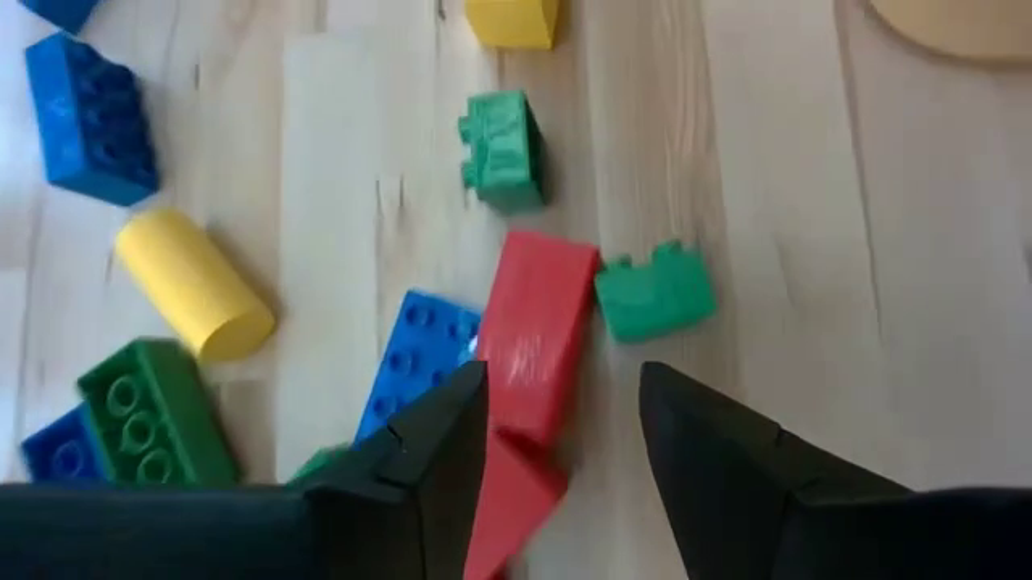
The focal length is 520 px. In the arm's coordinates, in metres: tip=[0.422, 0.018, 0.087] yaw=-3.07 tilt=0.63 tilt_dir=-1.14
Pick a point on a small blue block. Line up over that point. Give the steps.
Small blue block: pixel (94, 129)
Spot straight below the gripper: (606, 399)
Gap right in the picture ≈ -0.195 m
Gap up in the picture ≈ 0.108 m
Picture right, in the arm's axes = (cos(yaw), sin(yaw)) = (cos(-3.07), sin(-3.07)) = (-0.997, -0.072)
Picture up, in the arm's axes = (-sin(yaw), cos(yaw)) = (0.072, -0.997)
Move = gap right × picture right + gap up × picture up = -0.195 × (-0.997, -0.072) + 0.108 × (0.072, -0.997) = (0.202, -0.094) m
New position = tip + move = (0.422, 0.018) + (0.202, -0.094) = (0.624, -0.076) m
Distance to move = √(0.202² + (-0.094)²) = 0.223 m
Lined up to begin with (within 0.02 m)? 0.223 ≥ 0.02, so no
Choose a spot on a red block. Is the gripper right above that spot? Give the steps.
Red block: pixel (539, 305)
Spot straight below the gripper: (606, 399)
Gap right in the picture ≈ -0.016 m
Gap up in the picture ≈ 0.028 m
Picture right, in the arm's axes = (cos(yaw), sin(yaw)) = (cos(-3.07), sin(-3.07)) = (-0.997, -0.072)
Picture up, in the arm's axes = (-sin(yaw), cos(yaw)) = (0.072, -0.997)
Move = gap right × picture right + gap up × picture up = -0.016 × (-0.997, -0.072) + 0.028 × (0.072, -0.997) = (0.018, -0.027) m
New position = tip + move = (0.422, 0.018) + (0.018, -0.027) = (0.440, -0.009) m
Distance to move = √(0.018² + (-0.027)²) = 0.032 m
Lined up (within 0.02 m)? 0.032 ≥ 0.02, so no
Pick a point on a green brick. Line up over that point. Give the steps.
Green brick: pixel (152, 411)
Spot straight below the gripper: (606, 399)
Gap right in the picture ≈ -0.167 m
Gap up in the picture ≈ -0.003 m
Picture right, in the arm's axes = (cos(yaw), sin(yaw)) = (cos(-3.07), sin(-3.07)) = (-0.997, -0.072)
Picture up, in the arm's axes = (-sin(yaw), cos(yaw)) = (0.072, -0.997)
Move = gap right × picture right + gap up × picture up = -0.167 × (-0.997, -0.072) + (-0.003) × (0.072, -0.997) = (0.166, 0.015) m
New position = tip + move = (0.422, 0.018) + (0.166, 0.015) = (0.588, 0.033) m
Distance to move = √(0.166² + 0.015²) = 0.167 m
Lined up to begin with (within 0.02 m)? 0.167 ≥ 0.02, so no
